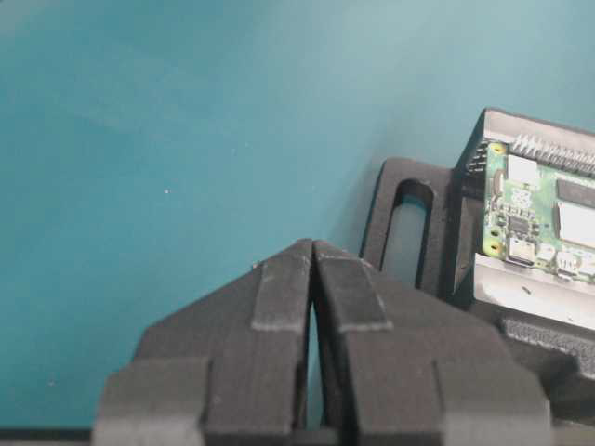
Query: Find the distance between the spot at pixel column 120, row 257 and the camera. Use cm. Tell me briefly.
Result: Looks like 22.5 cm.
Query: Which is further off, the spot at pixel column 345, row 188 or the fixed PCB seen at column 548, row 228? Tell me briefly.
Result: That would be the spot at pixel column 345, row 188.
Query: Depth ordering question: the spot at pixel column 442, row 267 in front of the spot at pixel column 562, row 90 relative to the camera?
Result: yep
Query: Between the spot at pixel column 233, row 105 and the fixed PCB seen at column 548, row 228, how far is it in cm? Tell me briefly.
Result: Roughly 15.5 cm.
